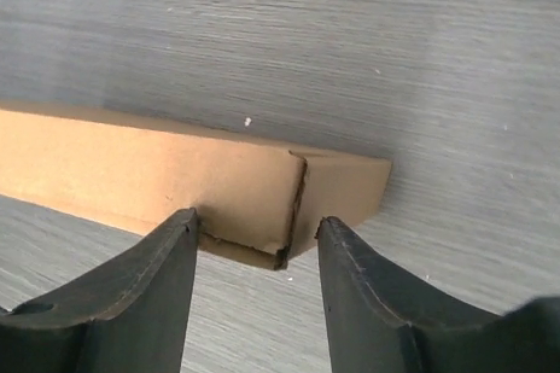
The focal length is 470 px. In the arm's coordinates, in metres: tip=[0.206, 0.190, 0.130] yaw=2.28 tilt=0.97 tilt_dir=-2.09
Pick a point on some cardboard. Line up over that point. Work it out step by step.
Cardboard: at (120, 169)
Spot straight below the gripper: (256, 225)
Gap right in the image: about -0.045 m
Gap up in the image: about 0.018 m
Image right, in the arm's axes = (cos(yaw), sin(yaw)) = (cos(2.28), sin(2.28)) = (-0.651, 0.759)
Image up, in the arm's axes = (-sin(yaw), cos(yaw)) = (-0.759, -0.651)
Move = gap right * image right + gap up * image up = -0.045 * (-0.651, 0.759) + 0.018 * (-0.759, -0.651) = (0.016, -0.046) m
New position = tip + move = (0.206, 0.190) + (0.016, -0.046) = (0.222, 0.144) m
Length of the move = sqrt(0.016^2 + (-0.046)^2) = 0.049 m
Lined up already (within 0.02 m)? 0.049 >= 0.02, so no
